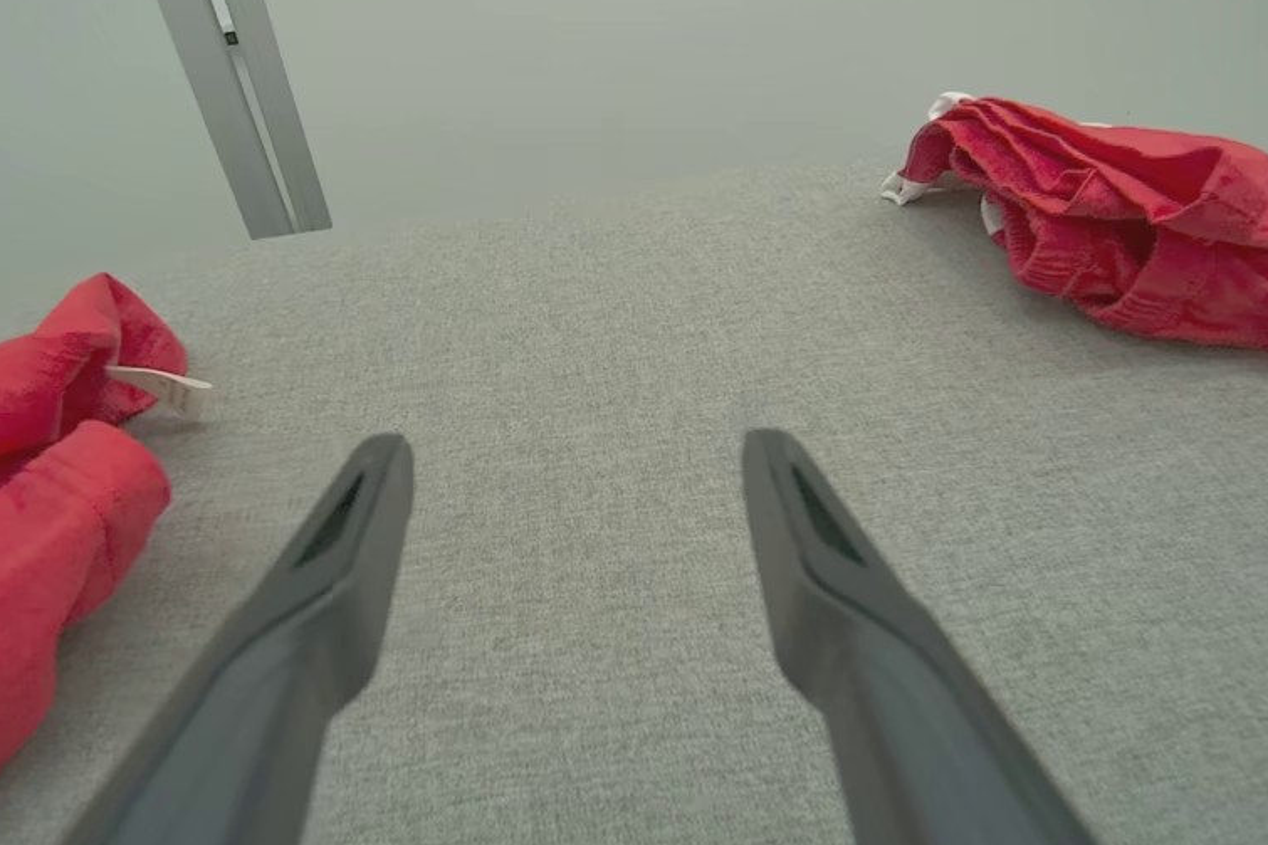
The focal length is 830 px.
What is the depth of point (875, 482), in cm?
22.8
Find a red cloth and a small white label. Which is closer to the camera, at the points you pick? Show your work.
Red cloth: pixel (1163, 230), depth ≈ 23.7 cm
Small white label: pixel (170, 387), depth ≈ 27.0 cm
Compare the depths: 23.7 < 27.0
Closer to the camera: red cloth
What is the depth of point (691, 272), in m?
0.335
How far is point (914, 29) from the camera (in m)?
0.675
